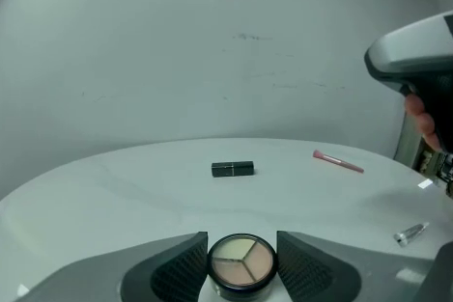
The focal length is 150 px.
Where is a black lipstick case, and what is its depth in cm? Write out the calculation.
Pixel: (232, 169)
Opposite edges: (211, 170), (253, 168)
Apparent size = sqrt((253 - 211)^2 + (170 - 168)^2) = 42 px
Physical size ≈ 7.2 cm
Distance = focal length * physical size / apparent size = 150 * 7.2 / 42 = 25.7 cm
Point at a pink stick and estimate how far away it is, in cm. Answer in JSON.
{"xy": [338, 161], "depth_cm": 29.2}
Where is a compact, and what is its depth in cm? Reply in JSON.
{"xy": [241, 263], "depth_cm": 8.8}
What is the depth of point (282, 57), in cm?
40.7
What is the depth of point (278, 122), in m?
0.49
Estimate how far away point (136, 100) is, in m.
0.37
